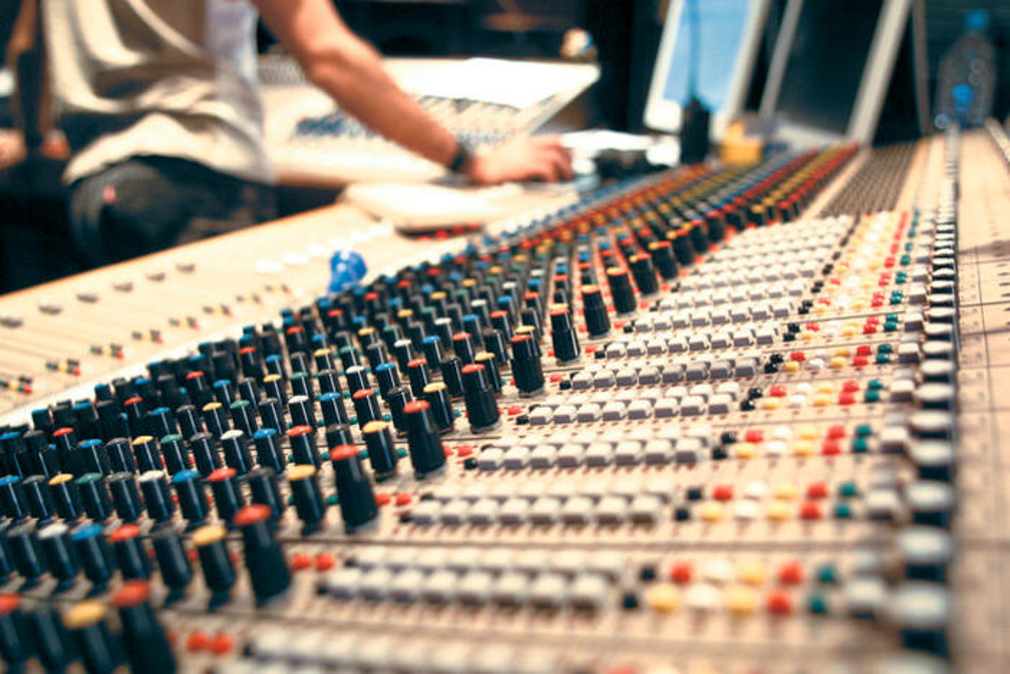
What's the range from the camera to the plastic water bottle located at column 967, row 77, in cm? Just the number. 226.7
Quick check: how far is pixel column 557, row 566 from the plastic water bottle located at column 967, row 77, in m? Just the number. 1.898
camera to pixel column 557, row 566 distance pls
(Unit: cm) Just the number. 68.3
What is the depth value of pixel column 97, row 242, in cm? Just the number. 136.4
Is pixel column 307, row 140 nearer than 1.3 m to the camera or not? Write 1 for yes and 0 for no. 0
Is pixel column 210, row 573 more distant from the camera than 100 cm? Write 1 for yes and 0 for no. 0
